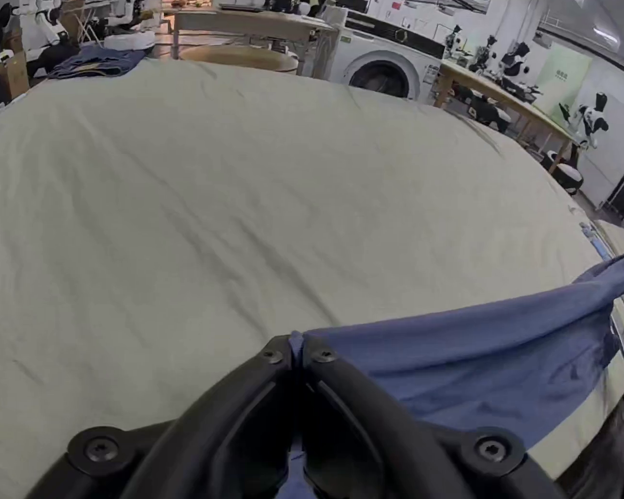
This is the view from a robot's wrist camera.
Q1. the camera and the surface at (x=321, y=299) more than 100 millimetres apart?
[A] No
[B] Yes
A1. [B]

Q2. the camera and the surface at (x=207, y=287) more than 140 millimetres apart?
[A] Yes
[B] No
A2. [A]

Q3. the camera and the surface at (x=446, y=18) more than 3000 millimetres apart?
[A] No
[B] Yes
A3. [B]

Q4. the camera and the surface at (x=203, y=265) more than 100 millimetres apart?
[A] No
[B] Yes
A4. [B]

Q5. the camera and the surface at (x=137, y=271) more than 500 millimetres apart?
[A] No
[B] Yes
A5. [A]

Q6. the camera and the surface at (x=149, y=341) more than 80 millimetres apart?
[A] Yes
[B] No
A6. [A]

